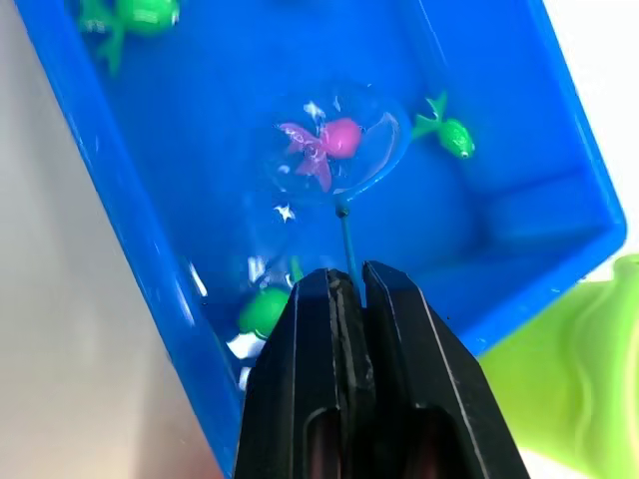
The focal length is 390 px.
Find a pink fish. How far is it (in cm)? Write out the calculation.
Location: (340, 135)
Opposite edges: (320, 132), (325, 190)
Apparent size = sqrt((325 - 320)^2 + (190 - 132)^2) = 58 px
Physical size ≈ 2.6 cm
Depth = focal length * physical size / apparent size = 390 * 2.6 / 58 = 17.5 cm
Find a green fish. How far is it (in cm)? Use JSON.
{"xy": [453, 135], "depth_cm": 20.7}
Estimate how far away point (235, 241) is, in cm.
16.7
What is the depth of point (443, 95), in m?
0.210
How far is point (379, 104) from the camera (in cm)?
19.5
